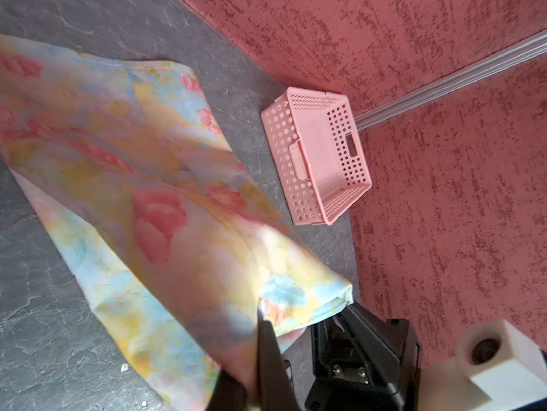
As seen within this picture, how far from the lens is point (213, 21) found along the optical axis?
1.424 ft

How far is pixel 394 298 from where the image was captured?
720mm

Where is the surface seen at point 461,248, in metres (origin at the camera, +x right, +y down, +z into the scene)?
(0.473, 0.103, 0.640)

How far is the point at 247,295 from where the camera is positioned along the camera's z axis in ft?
0.274

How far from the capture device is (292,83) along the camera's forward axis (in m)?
0.622

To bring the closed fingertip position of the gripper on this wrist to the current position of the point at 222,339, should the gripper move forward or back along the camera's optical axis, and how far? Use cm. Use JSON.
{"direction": "back", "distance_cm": 2.4}

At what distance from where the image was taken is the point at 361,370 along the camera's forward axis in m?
0.181

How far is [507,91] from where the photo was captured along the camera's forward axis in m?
0.620

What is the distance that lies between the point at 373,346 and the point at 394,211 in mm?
643

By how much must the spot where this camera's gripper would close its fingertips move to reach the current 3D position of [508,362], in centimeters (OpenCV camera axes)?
(12.7, 2.5, 3.4)

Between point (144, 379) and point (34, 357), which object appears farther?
point (144, 379)

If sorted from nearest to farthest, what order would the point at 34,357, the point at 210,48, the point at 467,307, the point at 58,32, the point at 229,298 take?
the point at 229,298 < the point at 34,357 < the point at 58,32 < the point at 210,48 < the point at 467,307

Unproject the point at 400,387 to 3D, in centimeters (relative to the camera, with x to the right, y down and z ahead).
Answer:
(8.7, 11.8, 17.0)

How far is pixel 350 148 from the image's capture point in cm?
70.7

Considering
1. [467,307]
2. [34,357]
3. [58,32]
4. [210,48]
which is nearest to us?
[34,357]

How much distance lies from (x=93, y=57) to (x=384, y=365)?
1.319 ft

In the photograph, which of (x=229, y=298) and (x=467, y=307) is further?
(x=467, y=307)

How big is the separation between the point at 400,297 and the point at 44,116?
0.841 metres

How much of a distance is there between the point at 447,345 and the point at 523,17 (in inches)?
27.93

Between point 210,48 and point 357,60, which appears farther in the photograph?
point 357,60

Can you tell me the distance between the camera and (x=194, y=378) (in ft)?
0.820

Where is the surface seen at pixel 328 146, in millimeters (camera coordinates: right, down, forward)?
(160, -168, 712)

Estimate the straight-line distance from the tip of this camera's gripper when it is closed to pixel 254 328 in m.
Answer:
0.016

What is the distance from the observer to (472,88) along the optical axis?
26.12 inches

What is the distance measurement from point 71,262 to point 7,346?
69 millimetres

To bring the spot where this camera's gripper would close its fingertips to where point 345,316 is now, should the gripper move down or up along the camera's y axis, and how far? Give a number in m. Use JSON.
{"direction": "down", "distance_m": 0.029}

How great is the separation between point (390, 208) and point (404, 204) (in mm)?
39
